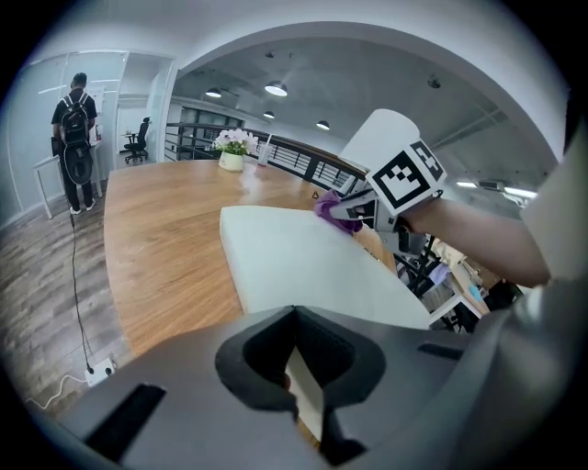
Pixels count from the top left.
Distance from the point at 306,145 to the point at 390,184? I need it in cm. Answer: 95.9
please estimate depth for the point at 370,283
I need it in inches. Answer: 6.4
